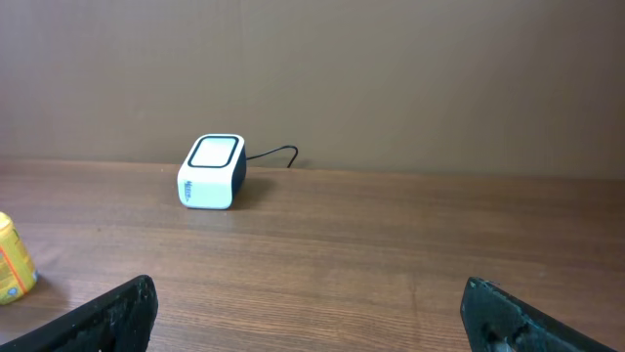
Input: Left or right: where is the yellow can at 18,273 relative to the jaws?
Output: Left.
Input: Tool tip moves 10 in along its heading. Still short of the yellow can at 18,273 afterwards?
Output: No.
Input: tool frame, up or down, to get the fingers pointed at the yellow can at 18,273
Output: Down.
